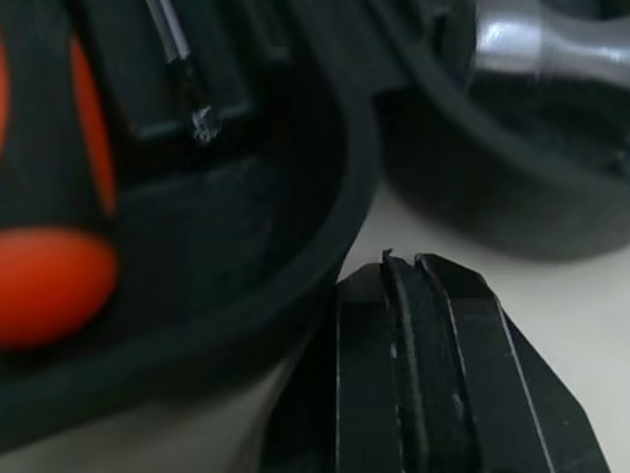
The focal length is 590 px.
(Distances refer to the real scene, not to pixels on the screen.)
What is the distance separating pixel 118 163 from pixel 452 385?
6.6 cm

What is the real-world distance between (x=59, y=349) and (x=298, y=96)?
5.1 cm

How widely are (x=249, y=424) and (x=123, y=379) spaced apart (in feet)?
0.10

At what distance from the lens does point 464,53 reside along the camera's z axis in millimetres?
91

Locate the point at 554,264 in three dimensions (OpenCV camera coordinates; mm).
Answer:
(44, 5, 105)

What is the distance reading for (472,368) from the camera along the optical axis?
6.2 cm

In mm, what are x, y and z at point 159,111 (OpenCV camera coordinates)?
(-25, -20, 97)

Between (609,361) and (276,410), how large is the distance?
0.203 ft

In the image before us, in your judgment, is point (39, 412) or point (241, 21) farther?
point (241, 21)

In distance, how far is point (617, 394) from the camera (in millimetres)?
94

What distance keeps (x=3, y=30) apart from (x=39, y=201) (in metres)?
0.03

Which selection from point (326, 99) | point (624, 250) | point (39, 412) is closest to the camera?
point (39, 412)

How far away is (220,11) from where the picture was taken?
0.10 m

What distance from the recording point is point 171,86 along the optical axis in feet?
0.33

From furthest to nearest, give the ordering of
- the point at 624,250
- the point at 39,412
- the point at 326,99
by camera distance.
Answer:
the point at 624,250, the point at 326,99, the point at 39,412

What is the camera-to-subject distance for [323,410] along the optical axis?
0.06 m

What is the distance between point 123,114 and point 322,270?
4.8 cm

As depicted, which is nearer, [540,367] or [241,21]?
[540,367]

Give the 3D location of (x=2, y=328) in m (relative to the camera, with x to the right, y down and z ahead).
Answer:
(-0.040, 0.012, 0.078)

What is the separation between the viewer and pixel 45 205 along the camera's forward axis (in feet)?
0.27

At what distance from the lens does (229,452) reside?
8.8 centimetres

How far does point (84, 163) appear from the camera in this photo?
0.09 metres

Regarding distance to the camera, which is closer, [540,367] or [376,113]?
[540,367]
